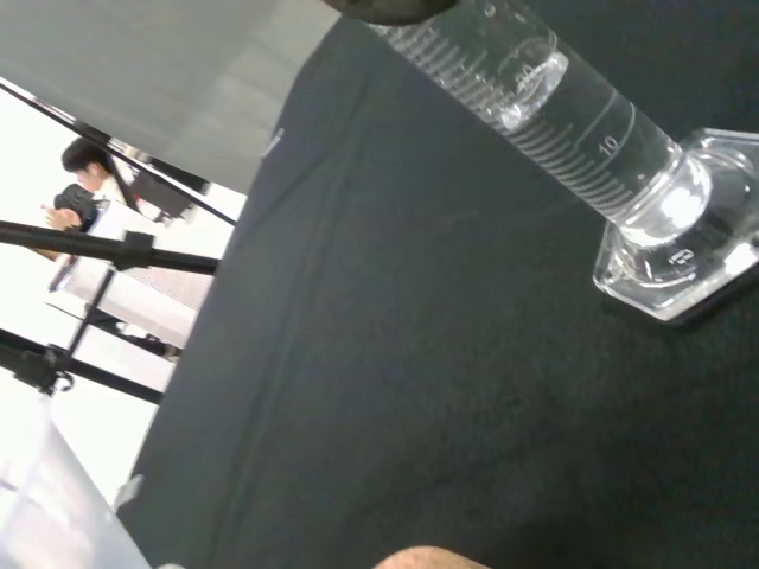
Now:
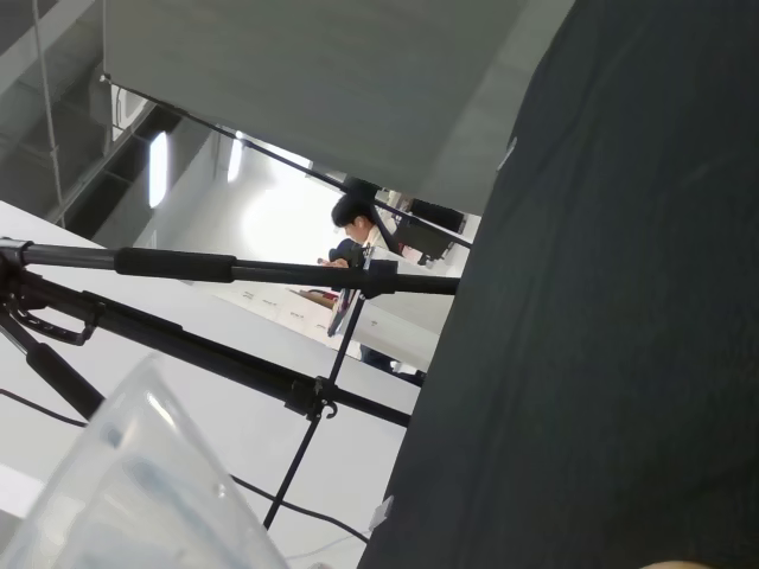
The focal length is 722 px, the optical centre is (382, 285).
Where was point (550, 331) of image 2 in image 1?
[315, 333]
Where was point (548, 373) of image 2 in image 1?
[312, 372]
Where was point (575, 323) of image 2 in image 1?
[338, 329]
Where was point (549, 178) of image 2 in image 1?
[316, 184]
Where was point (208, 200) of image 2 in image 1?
out of view
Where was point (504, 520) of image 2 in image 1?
[266, 502]
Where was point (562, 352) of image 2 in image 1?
[325, 354]
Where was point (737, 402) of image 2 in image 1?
[464, 416]
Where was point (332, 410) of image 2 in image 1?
[68, 383]
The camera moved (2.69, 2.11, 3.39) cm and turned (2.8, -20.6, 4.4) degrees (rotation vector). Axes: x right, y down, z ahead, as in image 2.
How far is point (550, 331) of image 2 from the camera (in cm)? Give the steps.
In image 1: (315, 333)
Lens distortion: small
Without the rotation = (315, 333) rotated by (-2.8, 20.6, -4.4) degrees = (585, 366)
Disparity in x = 585 − 550 = 35 px
Pixels from centre = 585 − 382 = 203 px
Depth = (focal length × move right − pixels from centre × move ahead) / disparity = (722 × 2.69 − 203 × 3.39) / 35 = (1942.18 − 688.17) / 35 = 1254.01 / 35 = 35.8 cm
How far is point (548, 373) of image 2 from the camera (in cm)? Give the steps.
In image 1: (312, 372)
Lens distortion: small
Without the rotation = (312, 372) rotated by (-2.8, 20.6, -4.4) degrees = (585, 407)
Disparity in x = 585 − 548 = 37 px
Pixels from centre = 585 − 382 = 203 px
Depth = (focal length × move right − pixels from centre × move ahead) / disparity = (722 × 2.69 − 203 × 3.39) / 37 = (1942.18 − 688.17) / 37 = 1254.01 / 37 = 33.9 cm
